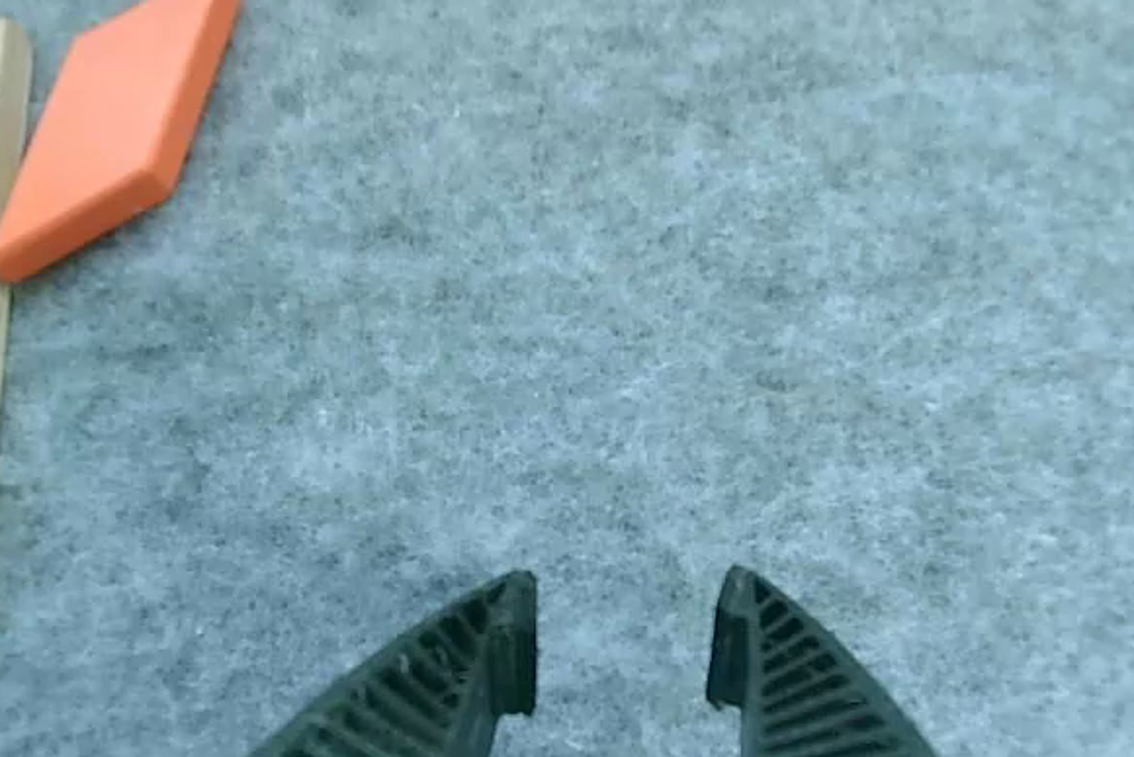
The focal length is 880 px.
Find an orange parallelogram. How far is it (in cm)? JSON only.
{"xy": [122, 120], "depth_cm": 16.4}
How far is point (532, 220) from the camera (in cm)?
16.5
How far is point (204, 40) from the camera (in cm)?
17.0
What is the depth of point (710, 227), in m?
0.163
